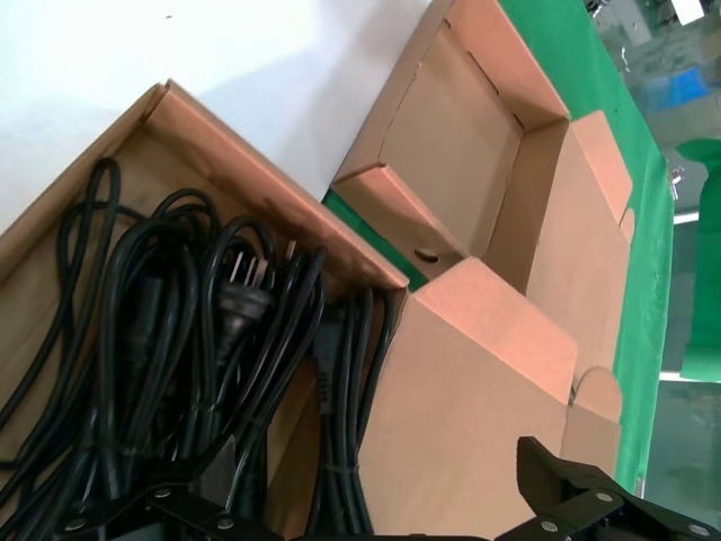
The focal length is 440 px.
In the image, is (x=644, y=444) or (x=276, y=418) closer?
(x=276, y=418)

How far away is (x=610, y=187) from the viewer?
52.4 centimetres

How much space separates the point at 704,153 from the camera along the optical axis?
207.1cm

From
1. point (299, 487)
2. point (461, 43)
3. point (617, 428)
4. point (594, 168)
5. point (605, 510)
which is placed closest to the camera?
point (605, 510)

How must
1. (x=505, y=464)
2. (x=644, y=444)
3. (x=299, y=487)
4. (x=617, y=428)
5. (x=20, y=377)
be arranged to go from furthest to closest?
1. (x=644, y=444)
2. (x=617, y=428)
3. (x=505, y=464)
4. (x=299, y=487)
5. (x=20, y=377)

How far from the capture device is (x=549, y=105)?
456 millimetres

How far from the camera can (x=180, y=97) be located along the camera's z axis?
8.21 inches

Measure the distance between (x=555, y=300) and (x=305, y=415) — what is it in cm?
25.9

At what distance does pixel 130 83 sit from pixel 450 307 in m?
0.232

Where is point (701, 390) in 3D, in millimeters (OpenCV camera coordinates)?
(2035, 710, 2621)

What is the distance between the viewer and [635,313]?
0.622m

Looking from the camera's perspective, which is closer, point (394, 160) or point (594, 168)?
point (394, 160)

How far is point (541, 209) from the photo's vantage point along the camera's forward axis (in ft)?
1.355

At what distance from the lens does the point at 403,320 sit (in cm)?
27.4

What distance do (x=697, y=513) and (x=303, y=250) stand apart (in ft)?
10.148

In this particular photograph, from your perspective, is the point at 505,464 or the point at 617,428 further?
the point at 617,428

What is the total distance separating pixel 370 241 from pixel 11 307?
0.705 feet

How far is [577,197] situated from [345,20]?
11.46 inches

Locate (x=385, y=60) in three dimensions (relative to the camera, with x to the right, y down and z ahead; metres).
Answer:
(0.020, -0.178, 0.369)

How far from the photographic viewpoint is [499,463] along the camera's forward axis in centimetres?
29.4

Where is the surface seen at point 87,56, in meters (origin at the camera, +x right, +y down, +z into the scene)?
(-0.145, -0.114, 0.230)

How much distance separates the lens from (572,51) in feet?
1.988

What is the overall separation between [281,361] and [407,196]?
131 millimetres
